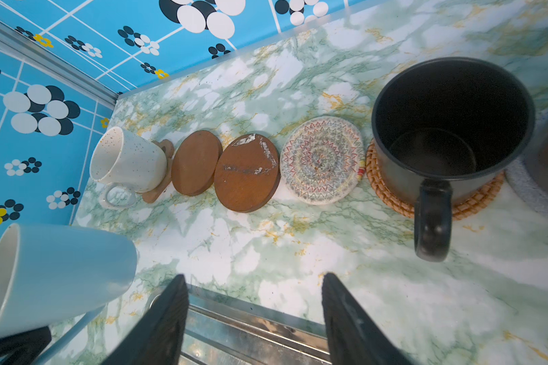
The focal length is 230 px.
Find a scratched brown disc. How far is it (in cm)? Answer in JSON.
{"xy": [246, 173], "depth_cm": 32.2}
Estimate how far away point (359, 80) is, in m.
0.295
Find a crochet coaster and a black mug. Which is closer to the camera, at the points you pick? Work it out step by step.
Crochet coaster: pixel (322, 159), depth ≈ 27.7 cm
Black mug: pixel (452, 127), depth ≈ 20.7 cm
Compare the depths: 20.7 < 27.7
Answer: black mug
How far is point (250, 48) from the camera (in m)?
0.436
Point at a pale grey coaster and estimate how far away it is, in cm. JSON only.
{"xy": [522, 184], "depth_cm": 18.4}
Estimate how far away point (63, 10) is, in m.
0.466
